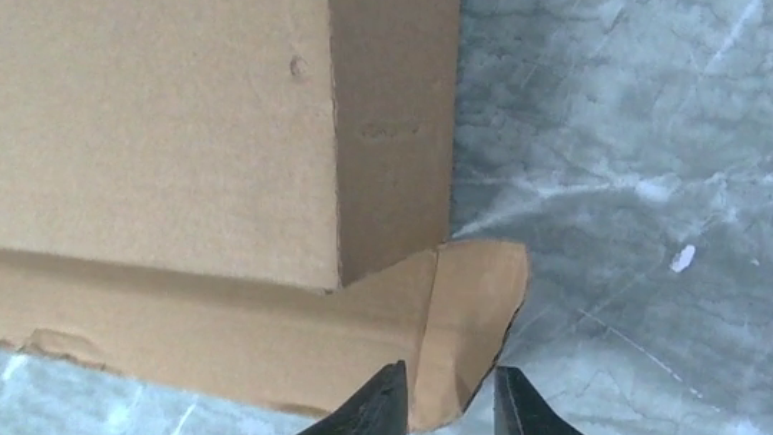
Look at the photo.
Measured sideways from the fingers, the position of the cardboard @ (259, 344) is 2.5 in left.
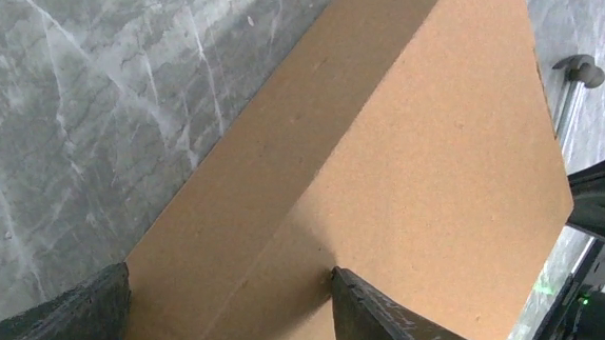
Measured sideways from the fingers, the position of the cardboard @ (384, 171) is 2.1 in right.
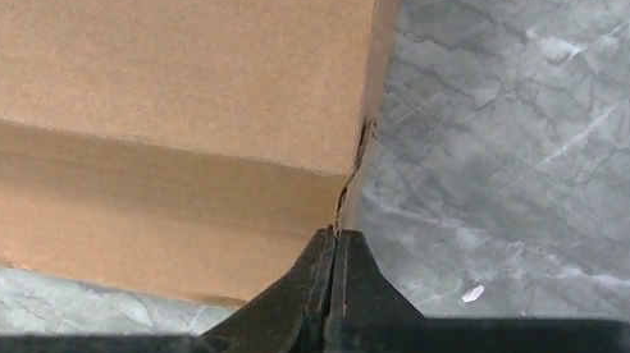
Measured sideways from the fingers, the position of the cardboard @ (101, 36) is 2.0 in left.
